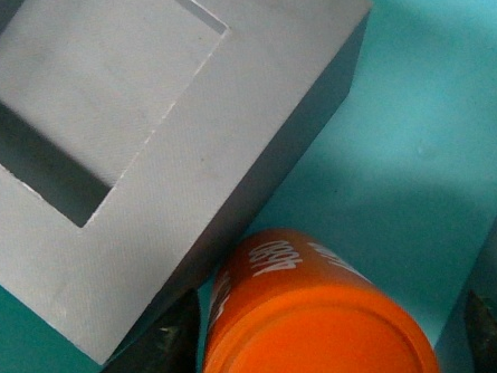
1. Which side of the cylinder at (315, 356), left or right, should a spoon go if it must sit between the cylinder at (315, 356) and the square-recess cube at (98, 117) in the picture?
left
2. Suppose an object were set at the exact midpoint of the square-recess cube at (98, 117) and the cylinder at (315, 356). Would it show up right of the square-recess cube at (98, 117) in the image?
yes
